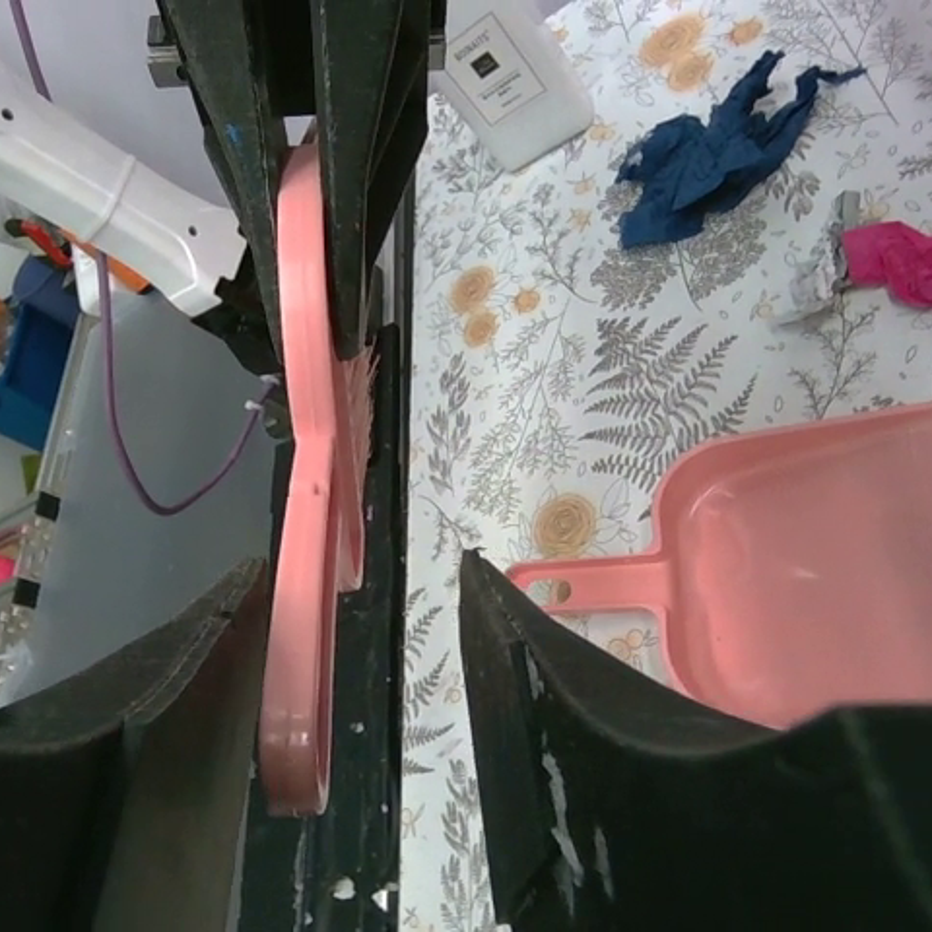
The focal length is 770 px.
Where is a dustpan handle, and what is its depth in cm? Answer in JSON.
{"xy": [606, 583], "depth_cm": 37.5}
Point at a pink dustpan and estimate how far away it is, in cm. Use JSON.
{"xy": [812, 573], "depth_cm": 34.4}
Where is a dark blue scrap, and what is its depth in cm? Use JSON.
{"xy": [696, 169], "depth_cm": 45.0}
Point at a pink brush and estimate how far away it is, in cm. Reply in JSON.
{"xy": [329, 389], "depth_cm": 15.7}
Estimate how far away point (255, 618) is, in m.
0.12
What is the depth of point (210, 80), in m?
0.16
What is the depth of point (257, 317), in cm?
51.7
